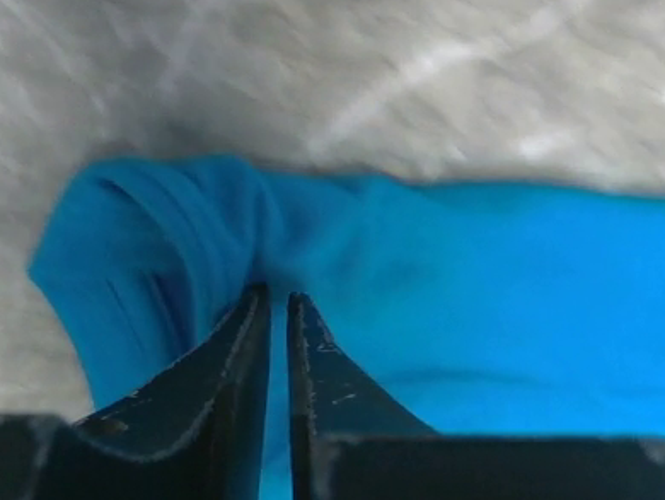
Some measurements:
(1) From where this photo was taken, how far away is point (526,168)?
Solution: It's 6.8 inches away.
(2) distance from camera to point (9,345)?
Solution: Roughly 5.8 inches.
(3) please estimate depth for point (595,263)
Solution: 7.8 inches or so.
